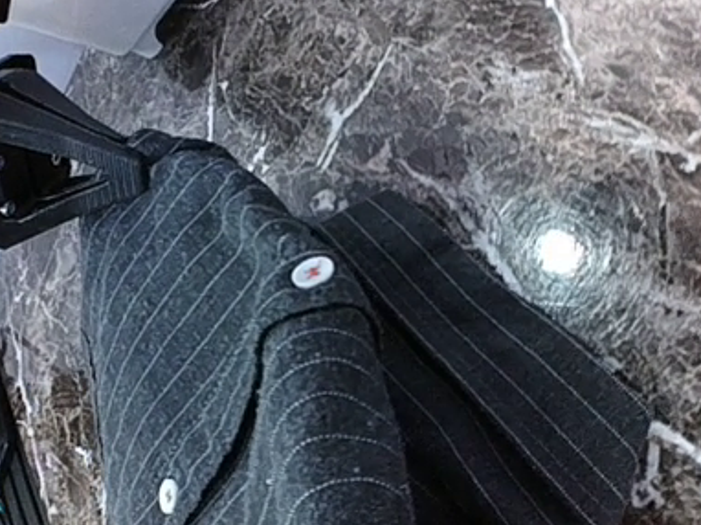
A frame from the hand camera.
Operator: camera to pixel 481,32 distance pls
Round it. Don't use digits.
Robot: twenty-six centimetres
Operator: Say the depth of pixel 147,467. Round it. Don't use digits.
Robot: eighteen centimetres
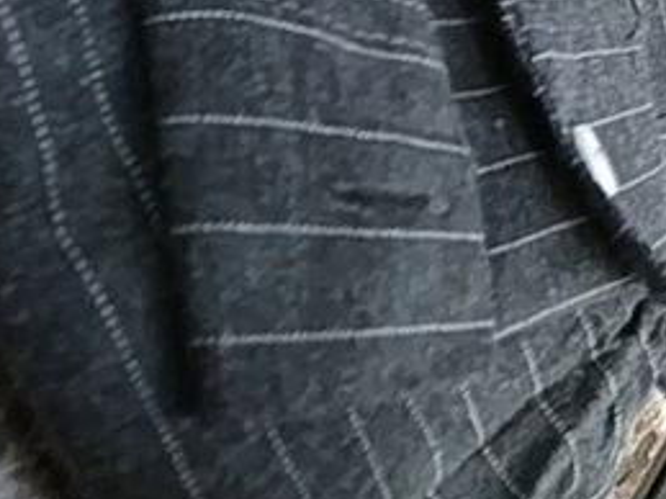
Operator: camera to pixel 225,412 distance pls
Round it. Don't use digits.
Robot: nine centimetres
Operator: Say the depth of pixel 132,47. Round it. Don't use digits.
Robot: nine centimetres
